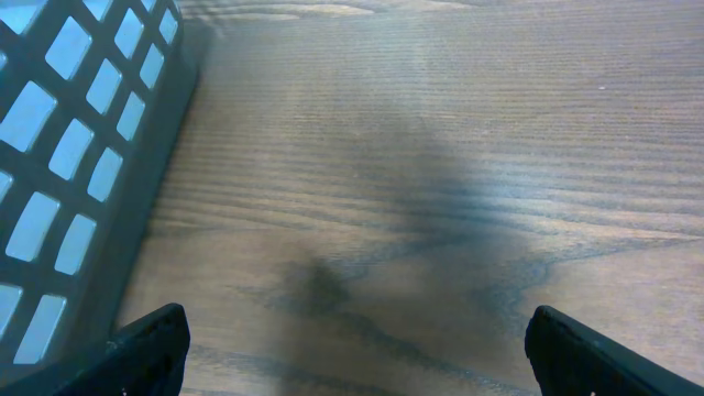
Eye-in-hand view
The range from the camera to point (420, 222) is 19.1 centimeters.
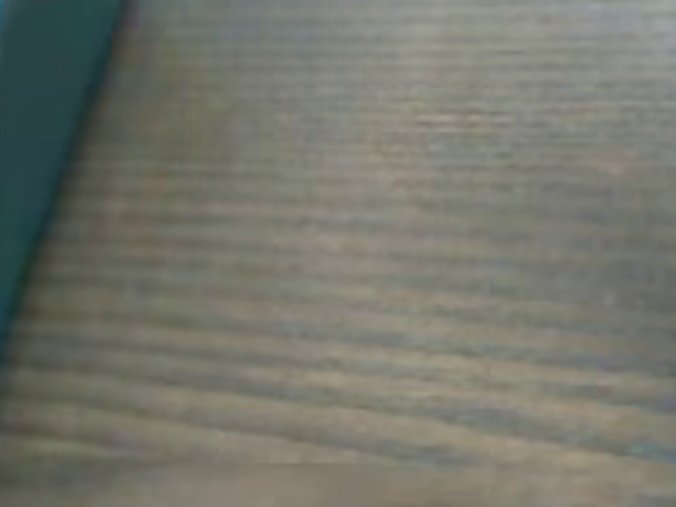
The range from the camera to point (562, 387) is 19.6 centimeters.
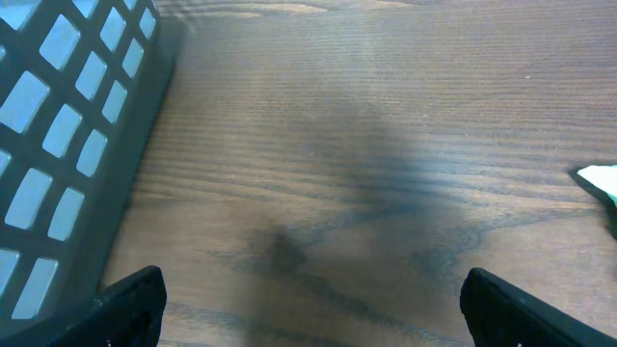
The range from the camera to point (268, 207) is 19.6 centimeters.
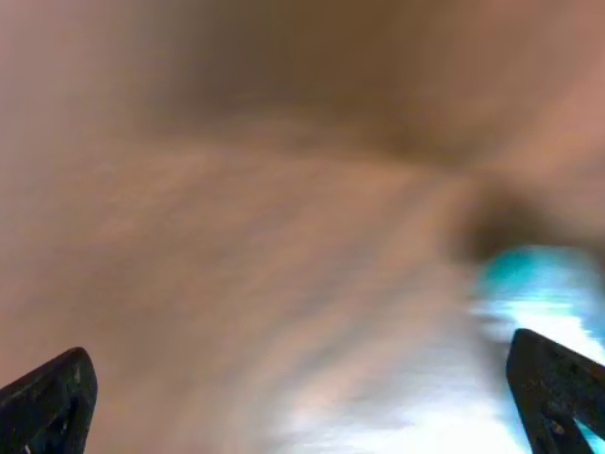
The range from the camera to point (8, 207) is 20.6 centimeters.
